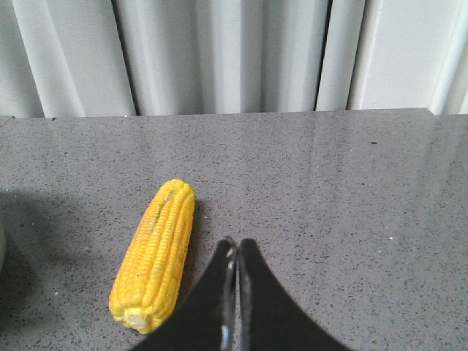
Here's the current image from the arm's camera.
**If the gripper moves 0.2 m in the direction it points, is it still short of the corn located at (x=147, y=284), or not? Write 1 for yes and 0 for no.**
0

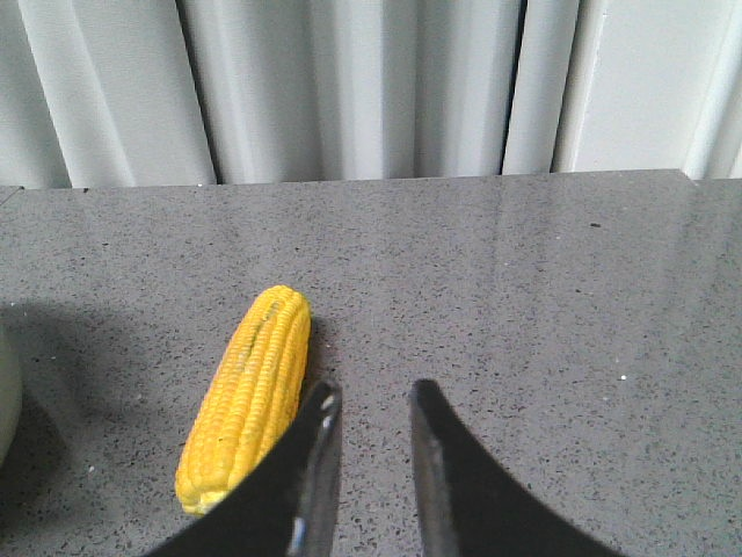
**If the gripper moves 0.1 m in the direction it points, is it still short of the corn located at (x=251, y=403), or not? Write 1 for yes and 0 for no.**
1

